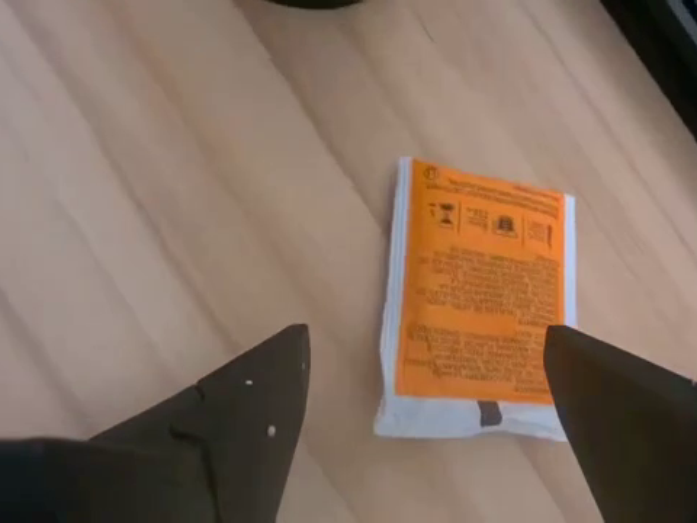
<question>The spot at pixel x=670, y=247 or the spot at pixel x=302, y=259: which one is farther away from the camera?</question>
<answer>The spot at pixel x=670, y=247</answer>
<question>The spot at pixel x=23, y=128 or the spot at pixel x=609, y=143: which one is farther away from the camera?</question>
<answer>The spot at pixel x=609, y=143</answer>
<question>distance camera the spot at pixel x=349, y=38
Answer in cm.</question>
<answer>~15.5cm</answer>
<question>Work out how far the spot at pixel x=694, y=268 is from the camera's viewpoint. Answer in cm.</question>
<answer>~16.1cm</answer>
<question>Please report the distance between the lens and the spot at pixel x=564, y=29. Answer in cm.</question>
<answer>~17.3cm</answer>
